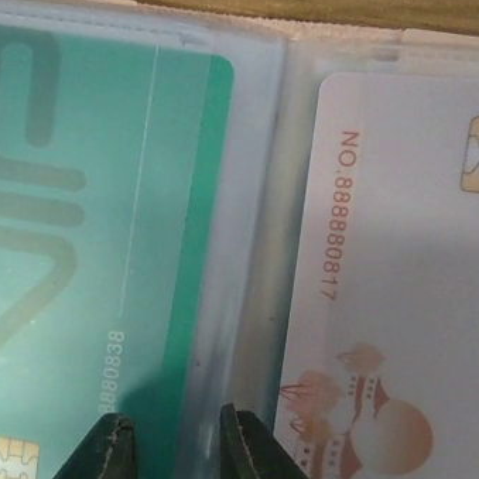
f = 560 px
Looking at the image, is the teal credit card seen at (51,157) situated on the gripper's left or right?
left
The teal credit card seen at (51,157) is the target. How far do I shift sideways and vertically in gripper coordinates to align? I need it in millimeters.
left 21; up 46
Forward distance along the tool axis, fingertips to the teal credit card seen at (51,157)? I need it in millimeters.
16
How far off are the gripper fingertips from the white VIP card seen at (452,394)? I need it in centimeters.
4.5
